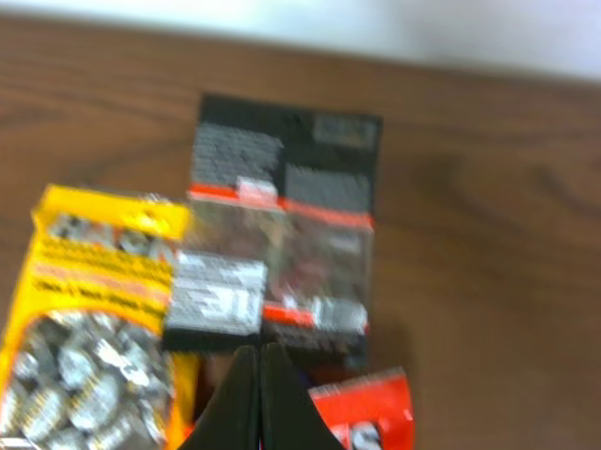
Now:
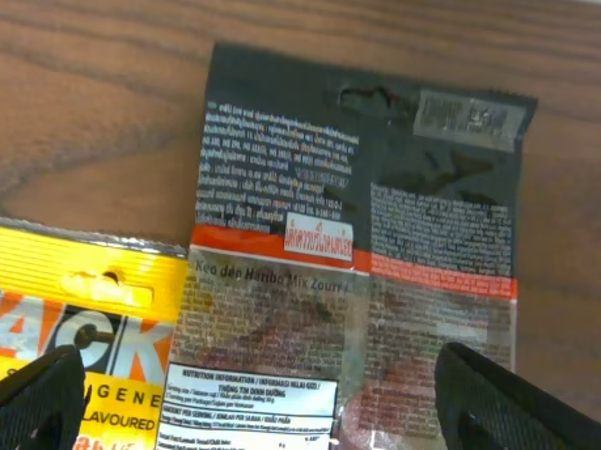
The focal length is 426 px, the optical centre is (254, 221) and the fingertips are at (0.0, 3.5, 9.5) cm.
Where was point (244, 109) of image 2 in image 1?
[218, 128]
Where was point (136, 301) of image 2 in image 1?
[159, 226]
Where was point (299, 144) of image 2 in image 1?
[247, 146]
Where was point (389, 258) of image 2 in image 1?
[297, 204]
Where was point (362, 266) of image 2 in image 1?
[281, 208]
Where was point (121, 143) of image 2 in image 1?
[151, 146]
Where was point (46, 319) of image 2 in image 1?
[115, 233]
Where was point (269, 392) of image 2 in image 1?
[230, 268]
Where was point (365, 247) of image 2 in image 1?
[284, 198]
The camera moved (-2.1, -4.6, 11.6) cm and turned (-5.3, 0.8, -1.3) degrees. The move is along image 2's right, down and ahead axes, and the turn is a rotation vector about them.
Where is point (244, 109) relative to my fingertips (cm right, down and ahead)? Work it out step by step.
Same point in image 1: (218, 128)
Lens distortion: small
Corrected for the turn = (218, 128) rotated by (5.3, -0.8, 1.3) degrees = (214, 85)
Parallax in x = 214 - 244 = -30 px
Pixels from centre = 214 - 254 = -40 px
Depth = (focal length × move right - pixels from centre × move ahead) / parallax = (426 × (-2.1) - (-40) × 11.6) / (-30) = (-894.6 - (-464)) / (-30) = -430.6 / (-30) = 14.4 cm
Right of the camera = (x - centre x) × depth / focal length = (244 - 254) × 14.4 / 426 = -0.3 cm
Down from the camera = (y - centre y) × depth / focal length = (109 - 221) × 14.4 / 426 = -3.8 cm
From the fingertips = (right, down, depth) - fingertips = (-0.3, -3.8, 14.4) - (0.0, 3.5, 9.5) = (-0.3, -7.3, 4.9) cm
Would closing now pinch that exact spot? no
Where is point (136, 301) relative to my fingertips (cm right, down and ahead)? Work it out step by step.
Same point in image 1: (159, 226)
Lens distortion: small
Corrected for the turn = (159, 226) rotated by (5.3, -0.8, 1.3) degrees = (153, 184)
Parallax in y = 184 - 301 = -117 px
Pixels from centre = 184 - 221 = -37 px
Depth = (focal length × move down - pixels from centre × move ahead) / parallax = (426 × (-4.6) - (-37) × 11.6) / (-117) = (-1959.6 - (-429.2)) / (-117) = -1530.4 / (-117) = 13.1 cm
Right of the camera = (x - centre x) × depth / focal length = (136 - 254) × 13.1 / 426 = -3.6 cm
Down from the camera = (y - centre y) × depth / focal length = (301 - 221) × 13.1 / 426 = 2.5 cm
From the fingertips = (right, down, depth) - fingertips = (-3.6, 2.5, 13.1) - (0.0, 3.5, 9.5) = (-3.6, -1.0, 3.6) cm
Would closing now pinch that exact spot? no
